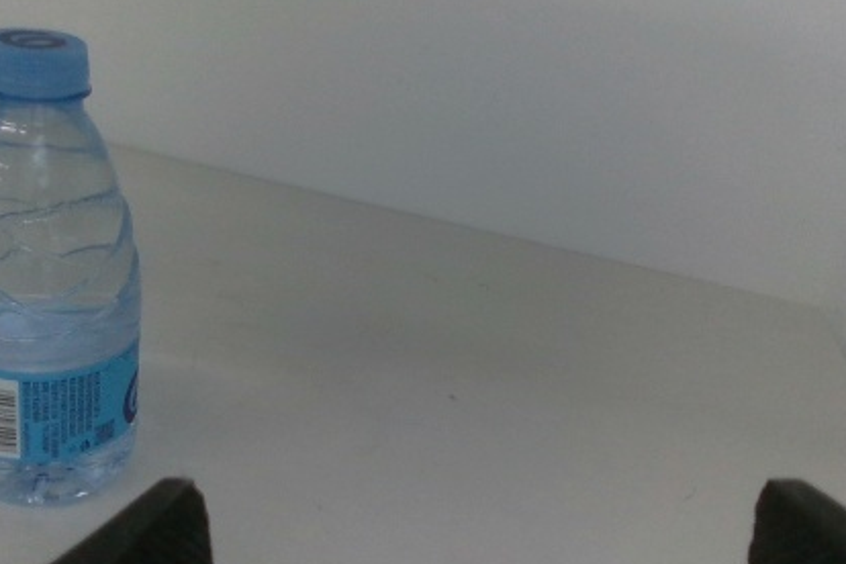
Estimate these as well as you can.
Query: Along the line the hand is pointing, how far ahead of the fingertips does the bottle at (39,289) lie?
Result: 18.6 centimetres
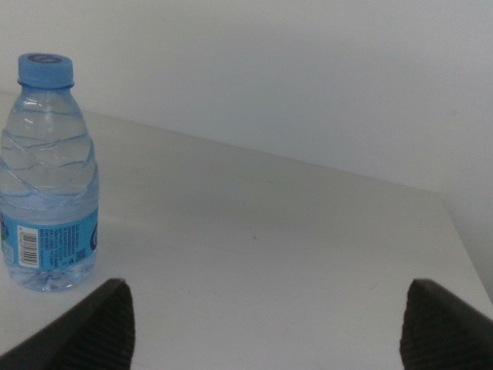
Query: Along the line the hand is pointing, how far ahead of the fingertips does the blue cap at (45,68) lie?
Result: 18.9 centimetres
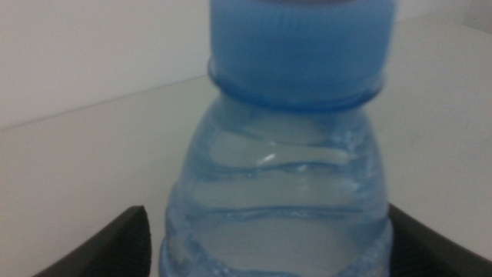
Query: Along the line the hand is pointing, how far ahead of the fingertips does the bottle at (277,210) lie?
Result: 11.8 centimetres
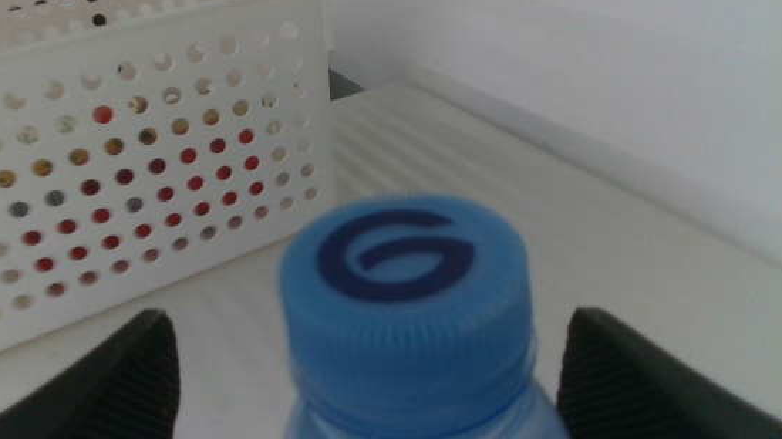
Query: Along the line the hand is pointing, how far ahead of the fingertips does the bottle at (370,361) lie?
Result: 11.2 centimetres
